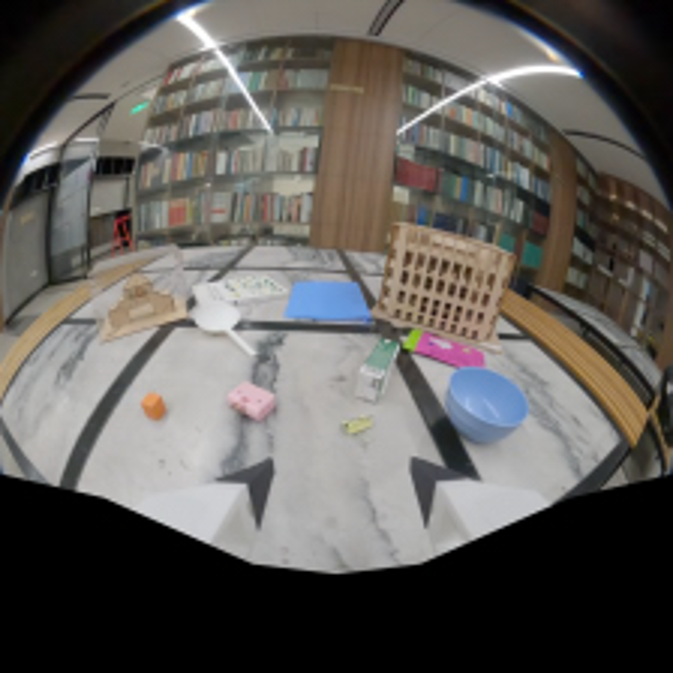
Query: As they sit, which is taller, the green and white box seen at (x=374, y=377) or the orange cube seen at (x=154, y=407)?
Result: the green and white box
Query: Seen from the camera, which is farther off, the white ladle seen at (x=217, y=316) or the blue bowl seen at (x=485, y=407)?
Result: the white ladle
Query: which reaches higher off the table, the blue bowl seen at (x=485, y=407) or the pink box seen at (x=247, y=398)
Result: the blue bowl
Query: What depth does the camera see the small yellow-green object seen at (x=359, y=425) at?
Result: 0.361 metres
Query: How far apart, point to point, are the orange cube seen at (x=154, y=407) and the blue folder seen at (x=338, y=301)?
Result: 0.578 metres
